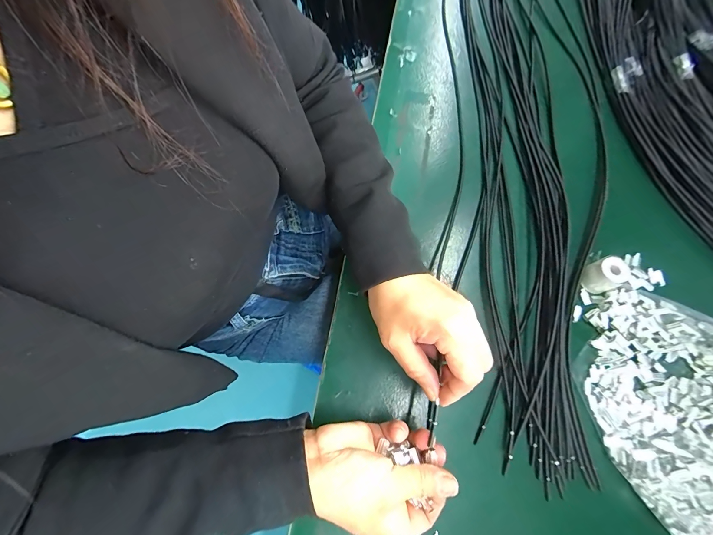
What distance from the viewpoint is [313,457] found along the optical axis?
0.761 ft

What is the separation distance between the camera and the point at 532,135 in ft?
1.34

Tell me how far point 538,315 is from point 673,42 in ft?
1.34

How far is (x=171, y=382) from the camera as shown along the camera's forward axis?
206mm

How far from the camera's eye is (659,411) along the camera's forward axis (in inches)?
11.87

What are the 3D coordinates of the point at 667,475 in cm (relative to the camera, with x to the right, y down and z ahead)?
(26.9, 18.0, 27.9)

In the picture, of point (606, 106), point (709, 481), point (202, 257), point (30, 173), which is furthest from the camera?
point (606, 106)

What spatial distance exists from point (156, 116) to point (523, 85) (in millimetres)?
451

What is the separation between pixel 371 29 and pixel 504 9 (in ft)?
0.85

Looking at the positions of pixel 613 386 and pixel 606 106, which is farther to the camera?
pixel 606 106

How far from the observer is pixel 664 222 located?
0.40 meters

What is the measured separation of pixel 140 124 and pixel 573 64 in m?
0.55

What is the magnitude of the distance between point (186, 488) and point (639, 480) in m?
0.37

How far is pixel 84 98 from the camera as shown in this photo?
0.14 metres

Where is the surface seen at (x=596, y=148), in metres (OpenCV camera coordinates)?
(0.298, -0.148, 0.401)

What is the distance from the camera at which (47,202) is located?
14.0 cm

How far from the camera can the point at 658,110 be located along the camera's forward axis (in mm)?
403

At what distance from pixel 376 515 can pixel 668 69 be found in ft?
1.97

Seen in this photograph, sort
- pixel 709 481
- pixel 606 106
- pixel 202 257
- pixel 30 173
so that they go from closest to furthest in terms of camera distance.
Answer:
1. pixel 30 173
2. pixel 202 257
3. pixel 709 481
4. pixel 606 106

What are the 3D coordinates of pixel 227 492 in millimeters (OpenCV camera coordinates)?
(-87, 151, 217)

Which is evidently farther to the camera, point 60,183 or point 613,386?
point 613,386

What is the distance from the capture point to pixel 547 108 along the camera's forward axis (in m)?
0.42

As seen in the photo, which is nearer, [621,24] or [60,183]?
[60,183]
